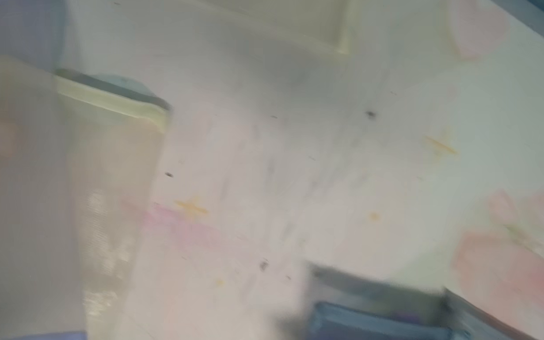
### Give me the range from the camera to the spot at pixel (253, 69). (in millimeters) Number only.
229

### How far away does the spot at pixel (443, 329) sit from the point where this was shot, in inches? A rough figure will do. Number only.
8

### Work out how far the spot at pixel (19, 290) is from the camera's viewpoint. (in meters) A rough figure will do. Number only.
0.19

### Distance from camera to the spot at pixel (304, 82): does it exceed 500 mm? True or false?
False.

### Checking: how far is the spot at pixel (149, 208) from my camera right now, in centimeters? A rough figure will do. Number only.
21

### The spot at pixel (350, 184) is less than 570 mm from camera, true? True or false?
True.

